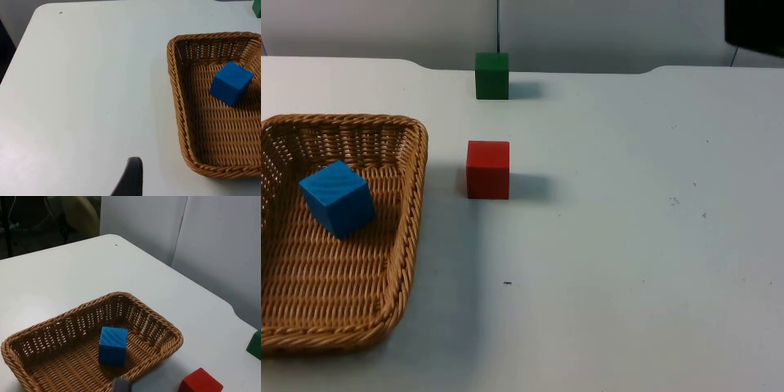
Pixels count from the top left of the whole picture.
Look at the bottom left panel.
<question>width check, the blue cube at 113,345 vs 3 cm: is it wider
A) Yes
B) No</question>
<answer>A</answer>
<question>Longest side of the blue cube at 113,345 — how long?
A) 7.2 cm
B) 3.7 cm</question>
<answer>A</answer>
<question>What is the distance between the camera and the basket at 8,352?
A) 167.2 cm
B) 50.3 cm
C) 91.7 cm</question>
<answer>B</answer>
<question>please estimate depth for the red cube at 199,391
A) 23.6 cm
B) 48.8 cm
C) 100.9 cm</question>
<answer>B</answer>
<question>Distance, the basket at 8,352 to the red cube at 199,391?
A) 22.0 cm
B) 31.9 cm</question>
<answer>B</answer>
